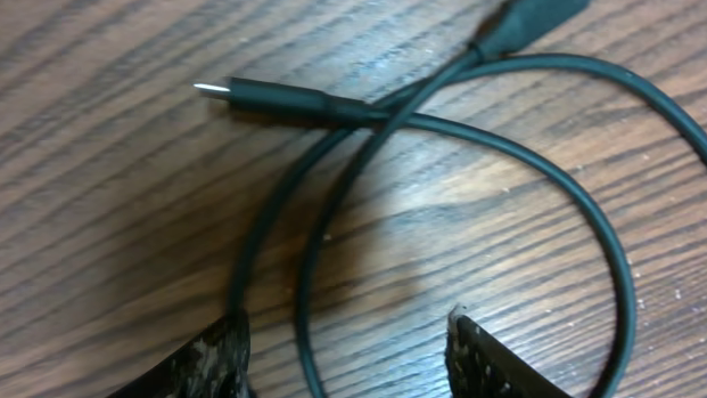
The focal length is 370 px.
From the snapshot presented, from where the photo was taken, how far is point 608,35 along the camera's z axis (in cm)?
10.8

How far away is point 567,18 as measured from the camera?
0.341 feet

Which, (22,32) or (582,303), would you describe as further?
(582,303)

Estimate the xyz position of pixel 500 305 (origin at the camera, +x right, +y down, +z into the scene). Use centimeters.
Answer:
(4.6, 3.3, 11.5)

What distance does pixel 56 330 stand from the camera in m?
0.10

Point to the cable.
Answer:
[302, 302]

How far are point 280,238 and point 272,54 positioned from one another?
51mm

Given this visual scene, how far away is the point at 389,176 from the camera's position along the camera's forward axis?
10.7cm

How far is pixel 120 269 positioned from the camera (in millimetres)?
104

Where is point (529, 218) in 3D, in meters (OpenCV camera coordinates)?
(0.054, 0.006, 0.113)

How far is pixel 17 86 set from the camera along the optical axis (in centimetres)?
9.7

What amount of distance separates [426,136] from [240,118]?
53 mm

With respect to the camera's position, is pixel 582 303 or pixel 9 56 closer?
pixel 9 56

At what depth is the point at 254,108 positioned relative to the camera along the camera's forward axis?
0.10 meters

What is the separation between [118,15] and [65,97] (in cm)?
2.6

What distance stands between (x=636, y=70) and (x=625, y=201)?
4.0cm

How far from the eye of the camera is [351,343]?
4.43 inches

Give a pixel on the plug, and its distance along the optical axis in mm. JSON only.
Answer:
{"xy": [235, 90], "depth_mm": 94}
